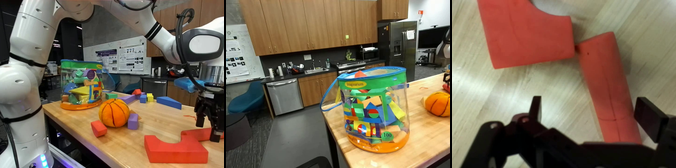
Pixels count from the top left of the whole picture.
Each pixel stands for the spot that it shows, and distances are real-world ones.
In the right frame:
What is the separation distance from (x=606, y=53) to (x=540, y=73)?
0.077 meters

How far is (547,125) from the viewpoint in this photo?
8.25 inches

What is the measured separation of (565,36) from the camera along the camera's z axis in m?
0.149

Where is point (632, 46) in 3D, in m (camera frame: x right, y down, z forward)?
(0.072, -0.040, 0.184)

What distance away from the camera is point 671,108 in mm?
203

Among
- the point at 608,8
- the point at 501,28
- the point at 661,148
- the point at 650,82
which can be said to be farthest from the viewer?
the point at 650,82

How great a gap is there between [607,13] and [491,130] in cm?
15.1

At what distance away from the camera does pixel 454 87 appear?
0.645ft

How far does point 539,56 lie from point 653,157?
0.371ft

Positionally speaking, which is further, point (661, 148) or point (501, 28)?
point (501, 28)

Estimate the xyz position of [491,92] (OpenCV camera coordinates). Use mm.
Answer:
(-85, 10, 198)

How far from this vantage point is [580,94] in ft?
0.652

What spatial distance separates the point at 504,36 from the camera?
14.7 cm

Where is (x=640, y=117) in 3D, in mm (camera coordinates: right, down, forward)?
(67, 30, 154)

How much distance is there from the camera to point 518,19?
0.144 m

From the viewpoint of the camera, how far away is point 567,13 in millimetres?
175

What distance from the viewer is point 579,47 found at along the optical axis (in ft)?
0.518

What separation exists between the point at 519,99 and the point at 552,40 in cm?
8.7

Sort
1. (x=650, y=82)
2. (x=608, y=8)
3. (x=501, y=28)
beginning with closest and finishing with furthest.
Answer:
(x=501, y=28), (x=608, y=8), (x=650, y=82)

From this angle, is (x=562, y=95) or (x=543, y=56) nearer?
(x=543, y=56)

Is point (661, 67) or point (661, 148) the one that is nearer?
point (661, 148)

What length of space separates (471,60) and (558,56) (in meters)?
0.104

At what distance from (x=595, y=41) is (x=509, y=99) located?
119mm
